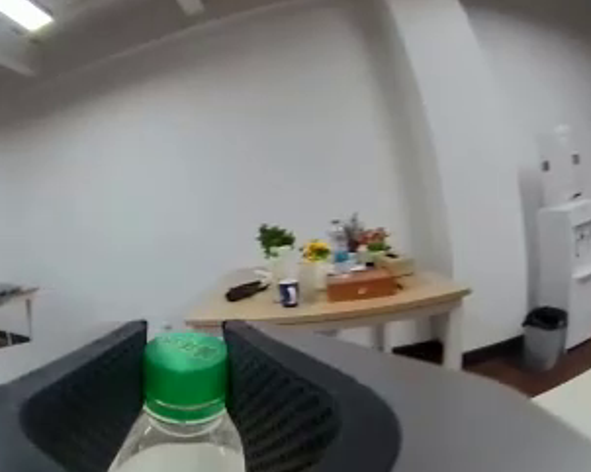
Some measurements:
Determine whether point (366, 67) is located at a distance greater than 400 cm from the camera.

no

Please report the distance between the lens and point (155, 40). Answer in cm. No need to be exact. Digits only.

177

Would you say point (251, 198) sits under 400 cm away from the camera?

yes

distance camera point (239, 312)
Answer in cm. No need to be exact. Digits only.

114

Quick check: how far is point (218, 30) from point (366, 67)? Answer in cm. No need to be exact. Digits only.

117

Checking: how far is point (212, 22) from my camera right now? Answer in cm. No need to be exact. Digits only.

180

